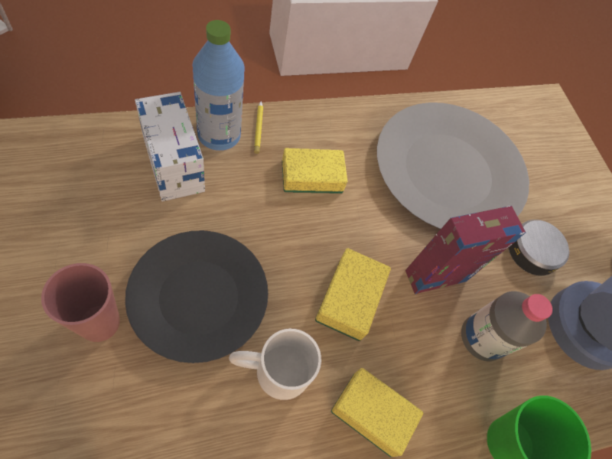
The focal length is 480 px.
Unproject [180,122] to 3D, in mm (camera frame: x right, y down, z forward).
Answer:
(-176, -151, 674)

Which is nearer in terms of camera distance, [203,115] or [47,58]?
[203,115]

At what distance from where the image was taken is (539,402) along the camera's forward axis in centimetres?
57.5

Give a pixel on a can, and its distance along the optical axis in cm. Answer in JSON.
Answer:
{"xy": [540, 249], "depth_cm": 72.9}

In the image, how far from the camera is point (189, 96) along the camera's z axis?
1.98m

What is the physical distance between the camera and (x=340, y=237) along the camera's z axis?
72.5 centimetres

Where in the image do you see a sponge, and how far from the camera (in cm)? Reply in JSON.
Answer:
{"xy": [377, 413], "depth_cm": 57.7}

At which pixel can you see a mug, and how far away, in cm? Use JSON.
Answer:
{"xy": [283, 363], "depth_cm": 62.1}

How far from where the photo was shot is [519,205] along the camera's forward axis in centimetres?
77.9

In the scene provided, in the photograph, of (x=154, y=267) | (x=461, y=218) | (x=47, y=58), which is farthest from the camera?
(x=47, y=58)

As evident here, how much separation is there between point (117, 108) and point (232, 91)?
142.5cm

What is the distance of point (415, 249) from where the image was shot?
736 mm

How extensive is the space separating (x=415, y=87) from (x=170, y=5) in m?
1.19

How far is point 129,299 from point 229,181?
233 millimetres

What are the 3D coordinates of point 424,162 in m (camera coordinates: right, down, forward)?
(0.200, -0.113, 0.812)

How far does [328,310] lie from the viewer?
2.060 ft

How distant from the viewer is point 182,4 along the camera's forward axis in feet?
7.29

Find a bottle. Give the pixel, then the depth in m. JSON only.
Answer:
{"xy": [506, 325], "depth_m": 0.587}

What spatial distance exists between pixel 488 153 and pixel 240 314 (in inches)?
20.26

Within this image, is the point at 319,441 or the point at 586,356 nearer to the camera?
the point at 319,441

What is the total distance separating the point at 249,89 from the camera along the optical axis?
2.05 metres
